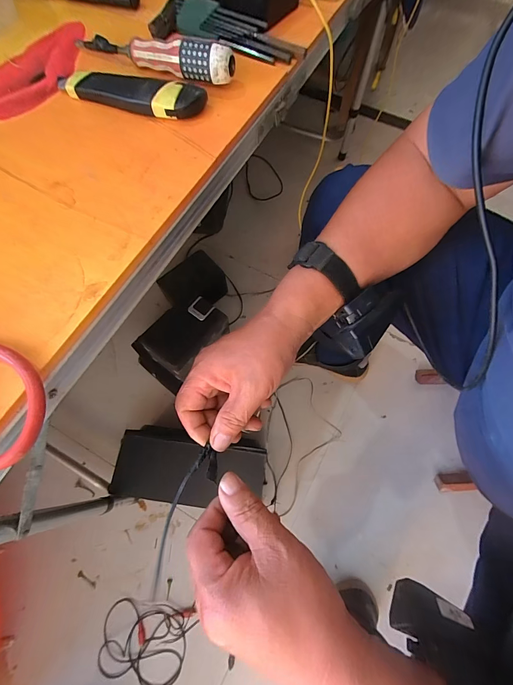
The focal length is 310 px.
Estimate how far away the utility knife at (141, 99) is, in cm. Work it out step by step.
Edge pixels: (58, 82), (206, 105)
Real span across the line of sight: about 14.9 cm
Span in the image = sqrt((206 - 58)^2 + (105 - 82)^2) = 150 px
Depth = focal length * real span / span in the image = 310 * 14.9 / 150 = 30.8 cm
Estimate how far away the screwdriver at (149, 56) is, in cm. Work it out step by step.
Edge pixels: (80, 41), (235, 69)
Real span across the line of sight: about 16.3 cm
Span in the image = sqrt((235 - 80)^2 + (69 - 41)^2) = 158 px
Depth = focal length * real span / span in the image = 310 * 16.3 / 158 = 32.0 cm
